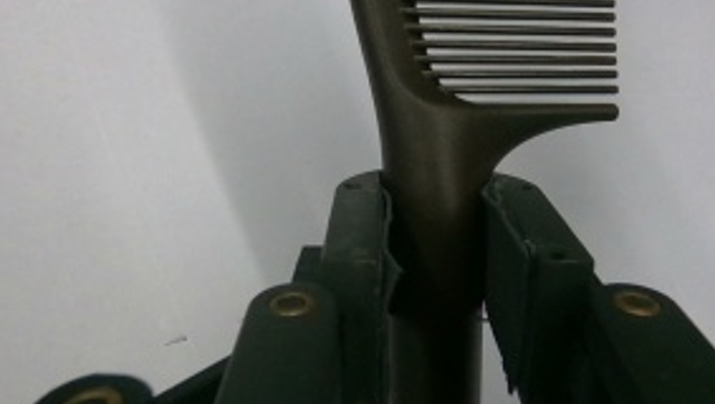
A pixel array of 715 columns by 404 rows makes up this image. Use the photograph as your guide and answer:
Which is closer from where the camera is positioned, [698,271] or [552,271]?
[552,271]

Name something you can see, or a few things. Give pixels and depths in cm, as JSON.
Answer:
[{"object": "dark comb", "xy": [486, 36], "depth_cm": 8.3}]

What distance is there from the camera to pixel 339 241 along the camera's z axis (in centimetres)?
7.9

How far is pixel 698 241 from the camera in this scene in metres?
0.17

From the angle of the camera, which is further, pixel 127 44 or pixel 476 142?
pixel 127 44

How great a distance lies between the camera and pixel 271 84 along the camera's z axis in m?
0.18

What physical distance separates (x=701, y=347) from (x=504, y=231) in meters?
0.03

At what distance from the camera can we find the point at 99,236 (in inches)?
6.75

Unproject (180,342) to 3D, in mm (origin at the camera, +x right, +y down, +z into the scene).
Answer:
(-51, 41, 164)

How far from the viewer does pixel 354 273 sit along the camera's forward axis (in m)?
0.07

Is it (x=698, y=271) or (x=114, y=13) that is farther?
(x=114, y=13)

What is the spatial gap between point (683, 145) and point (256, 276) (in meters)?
0.15

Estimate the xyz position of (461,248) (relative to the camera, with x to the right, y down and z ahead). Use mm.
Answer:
(17, 8, 89)

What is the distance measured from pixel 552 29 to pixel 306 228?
0.11 metres

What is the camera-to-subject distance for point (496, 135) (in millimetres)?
84

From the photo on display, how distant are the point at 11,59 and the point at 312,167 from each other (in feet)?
0.35

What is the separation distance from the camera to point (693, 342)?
6.1 cm

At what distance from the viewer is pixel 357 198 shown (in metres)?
0.09
